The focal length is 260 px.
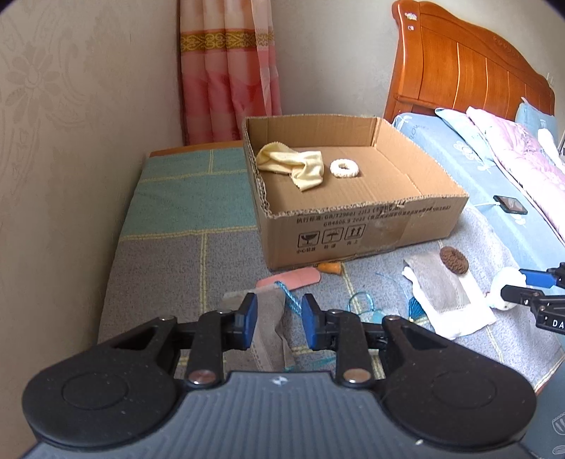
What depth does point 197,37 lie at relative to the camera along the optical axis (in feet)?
1.91

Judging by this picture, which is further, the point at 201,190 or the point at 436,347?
the point at 201,190

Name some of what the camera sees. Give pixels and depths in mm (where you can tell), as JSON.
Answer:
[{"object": "white scrunchie", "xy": [344, 168], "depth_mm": 385}, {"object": "grey lace-trimmed pouch", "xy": [270, 332]}, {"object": "yellow cloth", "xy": [293, 166], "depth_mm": 361}, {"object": "pink insole", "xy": [290, 277], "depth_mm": 263}, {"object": "open cardboard box", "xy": [353, 226], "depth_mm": 244}]

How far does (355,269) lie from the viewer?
0.911 ft

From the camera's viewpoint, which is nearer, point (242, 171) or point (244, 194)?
point (244, 194)

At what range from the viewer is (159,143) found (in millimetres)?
526

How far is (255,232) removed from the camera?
30.9 centimetres

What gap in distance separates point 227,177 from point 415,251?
0.28m

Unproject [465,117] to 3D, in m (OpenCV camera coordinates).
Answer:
(0.872, -0.559, 0.906)

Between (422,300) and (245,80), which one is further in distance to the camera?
(245,80)

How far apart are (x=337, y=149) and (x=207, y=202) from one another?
0.25 metres

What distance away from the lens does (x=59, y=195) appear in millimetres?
184

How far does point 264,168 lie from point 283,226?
0.555ft

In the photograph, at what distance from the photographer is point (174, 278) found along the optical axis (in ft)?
0.85

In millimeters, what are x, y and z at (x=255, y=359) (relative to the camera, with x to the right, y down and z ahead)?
(-20, 103, 205)

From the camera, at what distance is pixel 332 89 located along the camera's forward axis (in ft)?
3.73

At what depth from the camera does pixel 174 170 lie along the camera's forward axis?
0.40 metres

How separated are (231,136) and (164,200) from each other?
0.54 metres
